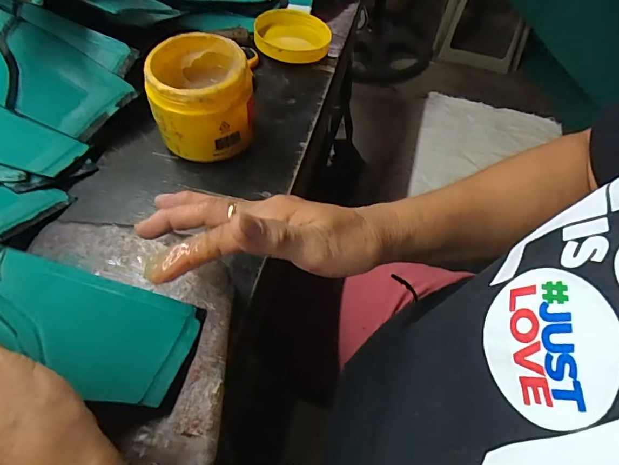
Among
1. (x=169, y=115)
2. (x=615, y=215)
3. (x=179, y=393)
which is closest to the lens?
(x=615, y=215)

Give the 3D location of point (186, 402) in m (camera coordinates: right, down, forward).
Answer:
(-0.080, 0.111, 0.283)

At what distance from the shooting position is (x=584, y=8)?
5.461ft

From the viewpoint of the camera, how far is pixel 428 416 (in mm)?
251

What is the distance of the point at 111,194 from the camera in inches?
16.02

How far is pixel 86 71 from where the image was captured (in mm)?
425

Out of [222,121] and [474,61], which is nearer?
[222,121]

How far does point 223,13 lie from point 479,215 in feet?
1.418

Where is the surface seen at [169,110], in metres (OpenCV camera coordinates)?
(-0.121, -0.106, 0.375)

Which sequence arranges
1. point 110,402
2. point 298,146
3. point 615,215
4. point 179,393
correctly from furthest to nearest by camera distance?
point 298,146 > point 179,393 > point 110,402 > point 615,215

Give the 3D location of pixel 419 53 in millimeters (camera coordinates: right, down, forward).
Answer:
(447, -725, 1752)

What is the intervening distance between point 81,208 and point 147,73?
0.136m

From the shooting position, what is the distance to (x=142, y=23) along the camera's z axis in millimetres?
473

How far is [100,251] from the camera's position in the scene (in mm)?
346

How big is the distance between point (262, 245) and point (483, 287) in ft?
0.413

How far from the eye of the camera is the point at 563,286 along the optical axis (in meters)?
0.197

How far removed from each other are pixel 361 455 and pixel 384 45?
1.704 metres

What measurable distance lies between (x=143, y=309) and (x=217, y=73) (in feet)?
0.825

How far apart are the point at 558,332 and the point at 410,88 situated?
157.8cm

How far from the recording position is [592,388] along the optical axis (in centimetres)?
17.7

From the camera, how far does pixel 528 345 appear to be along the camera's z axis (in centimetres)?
20.3

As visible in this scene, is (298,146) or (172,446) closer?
(172,446)

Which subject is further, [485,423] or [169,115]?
[169,115]
